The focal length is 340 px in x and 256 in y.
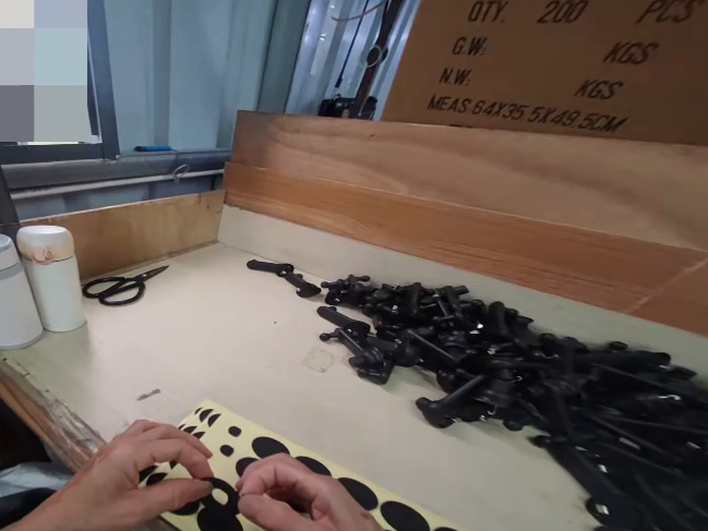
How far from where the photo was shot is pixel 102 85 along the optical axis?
488 mm

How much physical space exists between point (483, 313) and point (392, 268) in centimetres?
16.6

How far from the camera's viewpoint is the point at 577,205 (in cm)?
58.6

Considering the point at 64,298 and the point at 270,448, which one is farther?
the point at 64,298

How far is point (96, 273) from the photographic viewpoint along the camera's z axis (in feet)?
1.66

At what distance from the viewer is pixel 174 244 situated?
673 mm

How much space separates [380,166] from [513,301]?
0.34m

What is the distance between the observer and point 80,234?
436 millimetres

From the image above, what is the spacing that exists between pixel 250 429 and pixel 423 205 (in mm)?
513

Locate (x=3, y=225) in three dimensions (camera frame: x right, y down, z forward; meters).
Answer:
(-0.399, -0.077, 0.300)

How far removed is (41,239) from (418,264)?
1.944 feet

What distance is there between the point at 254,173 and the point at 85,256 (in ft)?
1.31

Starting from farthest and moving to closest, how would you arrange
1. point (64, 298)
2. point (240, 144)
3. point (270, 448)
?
point (240, 144) → point (64, 298) → point (270, 448)

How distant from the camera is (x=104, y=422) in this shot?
0.856ft

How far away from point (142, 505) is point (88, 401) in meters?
0.20

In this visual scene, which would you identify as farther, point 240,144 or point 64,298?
point 240,144

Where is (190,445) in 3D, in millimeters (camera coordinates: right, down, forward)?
(-110, 176, 210)

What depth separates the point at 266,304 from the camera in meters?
0.58

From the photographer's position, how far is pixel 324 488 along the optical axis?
0.21 m

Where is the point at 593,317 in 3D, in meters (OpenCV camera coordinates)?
(0.311, 0.106, 0.644)

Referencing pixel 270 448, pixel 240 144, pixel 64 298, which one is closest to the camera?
pixel 270 448

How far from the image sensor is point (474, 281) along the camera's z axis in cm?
66.8
